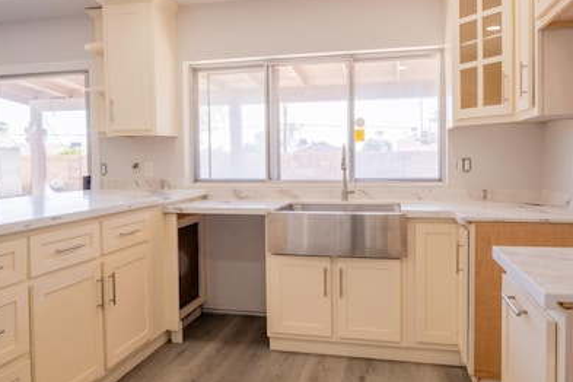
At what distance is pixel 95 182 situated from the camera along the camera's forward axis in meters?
3.47

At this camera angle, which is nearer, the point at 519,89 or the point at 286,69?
the point at 519,89

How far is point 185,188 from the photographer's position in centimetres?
327

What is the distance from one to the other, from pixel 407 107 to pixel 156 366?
236cm

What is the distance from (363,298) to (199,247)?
1362mm

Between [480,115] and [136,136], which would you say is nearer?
[480,115]

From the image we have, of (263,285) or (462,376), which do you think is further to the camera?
(263,285)

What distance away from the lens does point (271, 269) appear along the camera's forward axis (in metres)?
2.54

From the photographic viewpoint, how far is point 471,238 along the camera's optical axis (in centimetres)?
204

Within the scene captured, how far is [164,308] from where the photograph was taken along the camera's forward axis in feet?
8.75

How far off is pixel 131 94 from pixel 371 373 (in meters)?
2.43

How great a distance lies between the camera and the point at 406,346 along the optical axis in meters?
2.39

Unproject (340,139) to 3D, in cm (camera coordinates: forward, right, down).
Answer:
(308, 41, -40)

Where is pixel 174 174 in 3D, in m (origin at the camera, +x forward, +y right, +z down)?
(3.30, -0.89, -0.14)

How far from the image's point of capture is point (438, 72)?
9.47ft

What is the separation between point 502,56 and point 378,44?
88cm

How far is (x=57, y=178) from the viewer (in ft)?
12.1

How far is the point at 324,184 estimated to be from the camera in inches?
119

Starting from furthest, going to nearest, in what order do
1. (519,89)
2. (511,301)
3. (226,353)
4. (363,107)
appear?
(363,107) > (226,353) > (519,89) > (511,301)

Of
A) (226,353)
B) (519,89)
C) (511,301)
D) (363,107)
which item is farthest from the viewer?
(363,107)

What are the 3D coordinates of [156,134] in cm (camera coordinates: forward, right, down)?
(301, -95, -42)

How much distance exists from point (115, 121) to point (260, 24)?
4.24 ft

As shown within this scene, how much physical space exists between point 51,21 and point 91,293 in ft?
8.76
